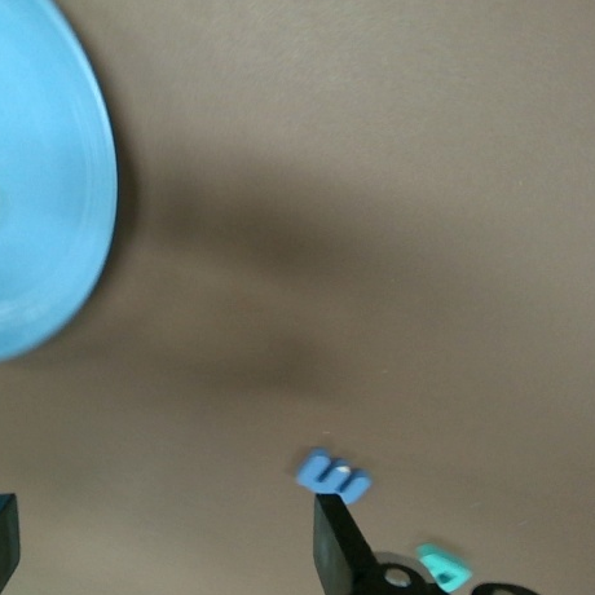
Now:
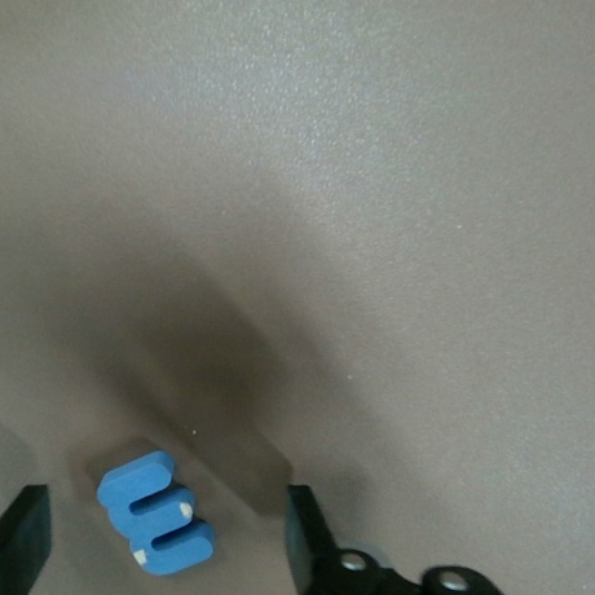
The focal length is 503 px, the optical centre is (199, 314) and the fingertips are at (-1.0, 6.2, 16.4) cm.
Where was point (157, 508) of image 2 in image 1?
[330, 476]
